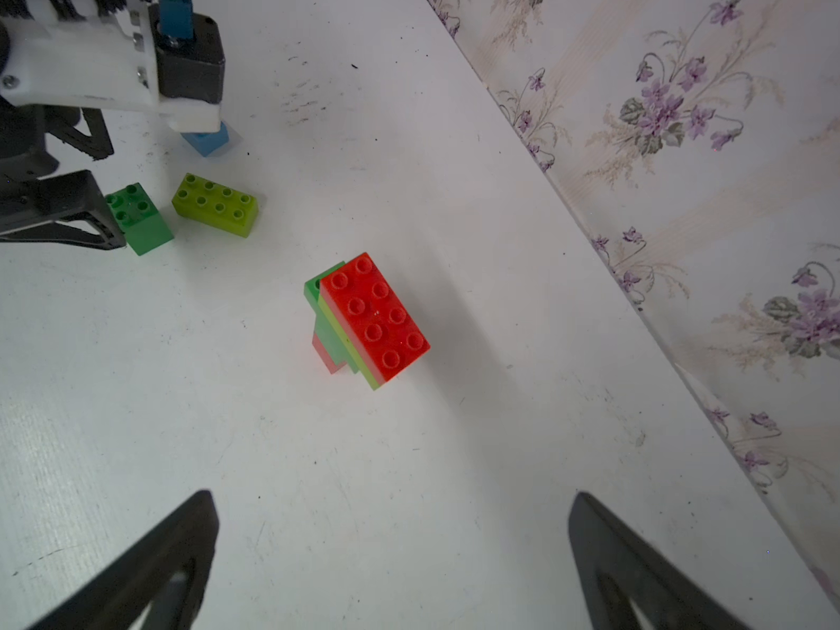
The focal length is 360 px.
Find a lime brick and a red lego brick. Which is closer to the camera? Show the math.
Lime brick: pixel (206, 200), depth ≈ 31.6 cm
Red lego brick: pixel (389, 342), depth ≈ 19.5 cm
Compare the depths: 19.5 < 31.6
Closer: red lego brick
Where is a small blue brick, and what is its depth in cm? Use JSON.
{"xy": [206, 143], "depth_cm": 34.4}
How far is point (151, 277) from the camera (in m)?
0.305
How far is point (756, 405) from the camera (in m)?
0.392
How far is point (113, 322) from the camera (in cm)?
28.6
